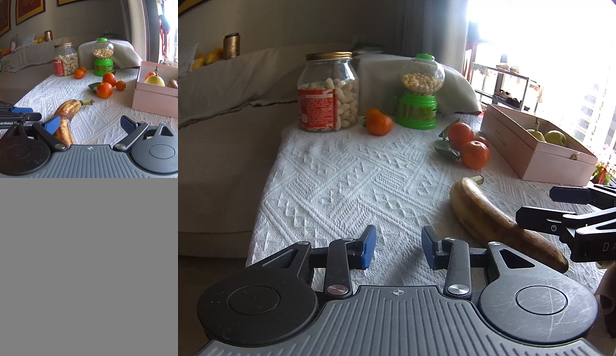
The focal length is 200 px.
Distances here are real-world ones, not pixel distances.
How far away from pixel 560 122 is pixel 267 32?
2.594 metres

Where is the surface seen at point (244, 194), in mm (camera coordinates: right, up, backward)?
(-372, -31, -394)

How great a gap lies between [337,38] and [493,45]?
2.324 meters

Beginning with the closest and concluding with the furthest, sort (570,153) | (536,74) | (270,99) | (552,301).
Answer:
(552,301) < (570,153) < (270,99) < (536,74)

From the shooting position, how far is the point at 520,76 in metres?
1.533

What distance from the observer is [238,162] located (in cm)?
37.7

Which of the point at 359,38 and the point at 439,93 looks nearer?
the point at 439,93

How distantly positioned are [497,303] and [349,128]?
0.350 m

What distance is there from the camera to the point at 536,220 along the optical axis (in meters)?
0.130

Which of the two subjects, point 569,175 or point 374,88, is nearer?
point 569,175

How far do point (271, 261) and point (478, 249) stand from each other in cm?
9.8

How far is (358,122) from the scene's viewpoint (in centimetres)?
38.4

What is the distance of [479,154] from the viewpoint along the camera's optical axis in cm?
26.2

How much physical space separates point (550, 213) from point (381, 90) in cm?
36.9

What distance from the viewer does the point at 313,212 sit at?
0.178 m

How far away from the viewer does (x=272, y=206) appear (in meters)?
0.177

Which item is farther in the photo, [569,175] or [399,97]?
[399,97]

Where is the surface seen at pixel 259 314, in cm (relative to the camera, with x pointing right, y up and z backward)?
(-4.2, -4.1, -4.2)

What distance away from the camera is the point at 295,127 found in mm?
343

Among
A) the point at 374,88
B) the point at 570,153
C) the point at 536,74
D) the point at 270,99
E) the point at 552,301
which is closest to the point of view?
the point at 552,301

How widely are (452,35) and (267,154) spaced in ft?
2.036

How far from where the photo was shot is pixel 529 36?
62.33 inches

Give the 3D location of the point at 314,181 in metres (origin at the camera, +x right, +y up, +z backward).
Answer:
(-0.092, -0.001, -0.217)
